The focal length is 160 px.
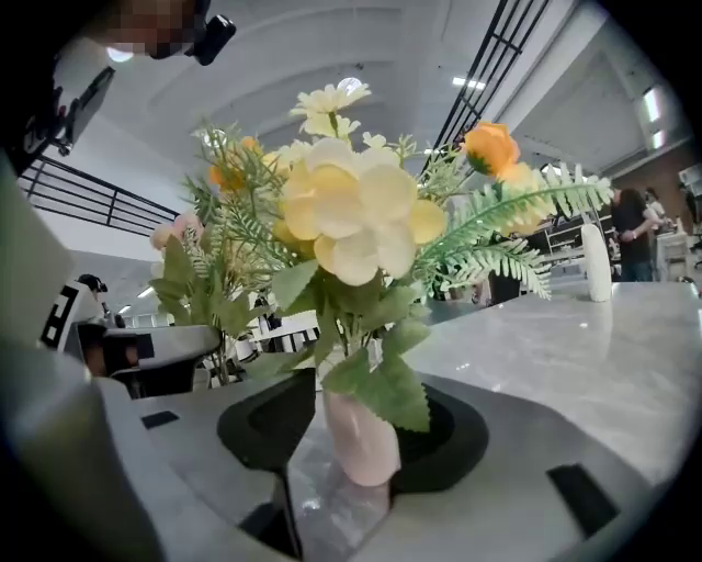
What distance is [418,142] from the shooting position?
3.817 m
